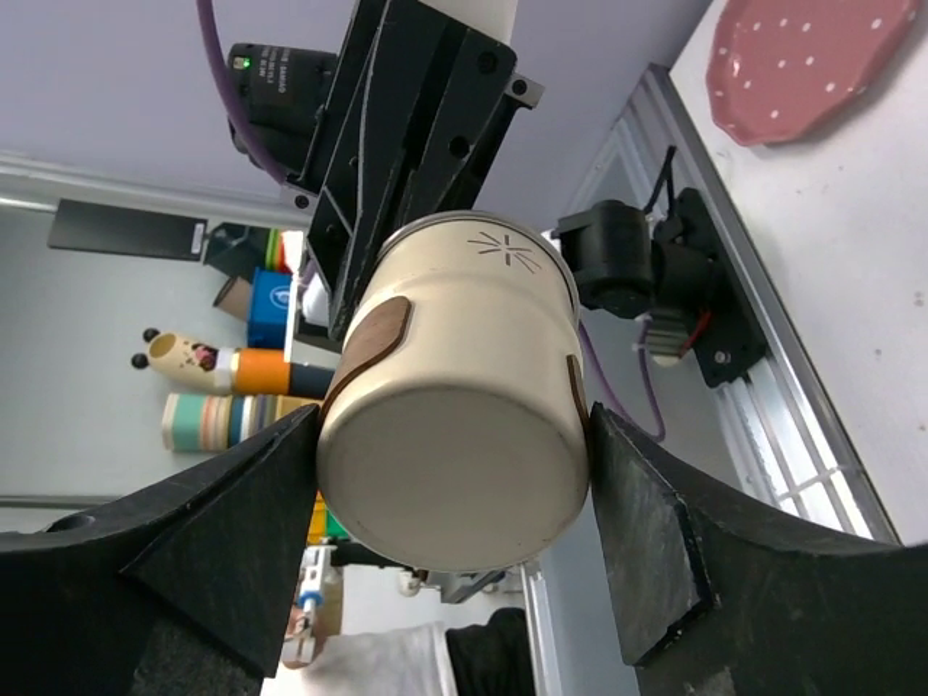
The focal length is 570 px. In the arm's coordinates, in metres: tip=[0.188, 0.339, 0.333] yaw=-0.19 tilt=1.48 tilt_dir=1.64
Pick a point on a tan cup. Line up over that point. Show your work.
Tan cup: pixel (453, 460)
Spot straight below the gripper: right of the image
Error right in the image ~ 0.019 m (measured parallel to the ground, though from here the point appears left of the landing spot)
Error up in the image ~ -0.017 m
Image right, in the arm's axes = (cos(yaw), sin(yaw)) = (cos(-0.19), sin(-0.19)) = (0.982, -0.189)
Image up, in the arm's axes = (-sin(yaw), cos(yaw)) = (0.189, 0.982)
Move = error right * image right + error up * image up = 0.019 * (0.982, -0.189) + (-0.017) * (0.189, 0.982) = (0.015, -0.020) m
New position = tip + move = (0.188, 0.339) + (0.015, -0.020) = (0.203, 0.319) m
Distance to move = sqrt(0.015**2 + (-0.020)**2) = 0.025 m
Lined up before moving (within 0.02 m)? 0.025 >= 0.02, so no
